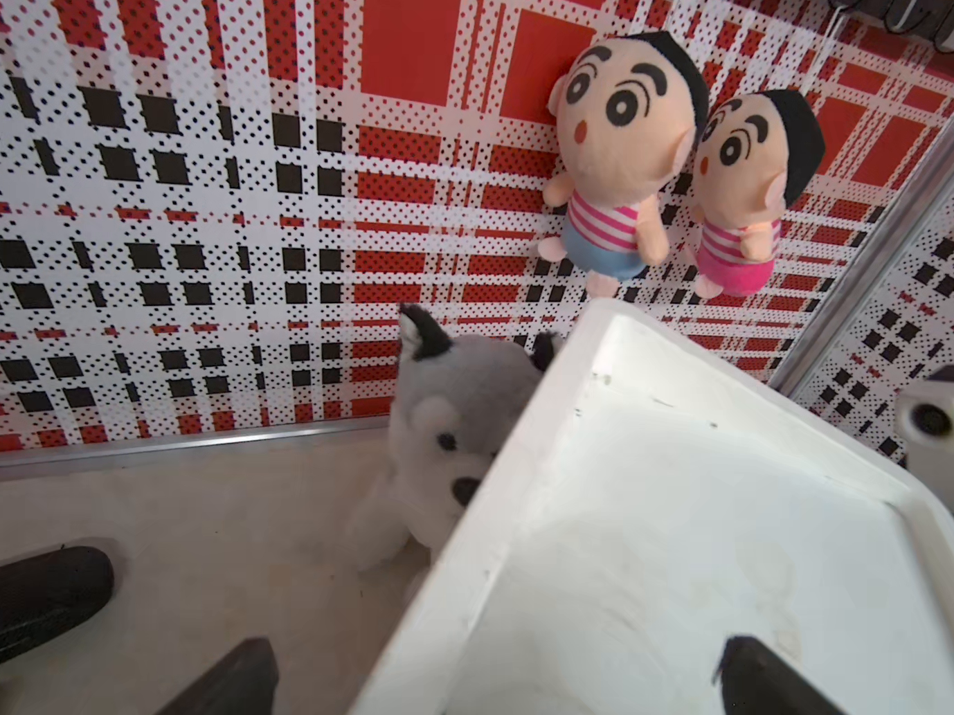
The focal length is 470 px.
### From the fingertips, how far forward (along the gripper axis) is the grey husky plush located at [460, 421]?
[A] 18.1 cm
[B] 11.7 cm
A

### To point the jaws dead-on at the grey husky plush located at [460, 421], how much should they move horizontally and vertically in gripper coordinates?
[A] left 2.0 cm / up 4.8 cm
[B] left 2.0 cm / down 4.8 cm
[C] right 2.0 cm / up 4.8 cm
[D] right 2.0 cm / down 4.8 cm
B

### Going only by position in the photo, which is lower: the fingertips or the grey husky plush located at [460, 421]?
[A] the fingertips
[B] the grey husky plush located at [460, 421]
A

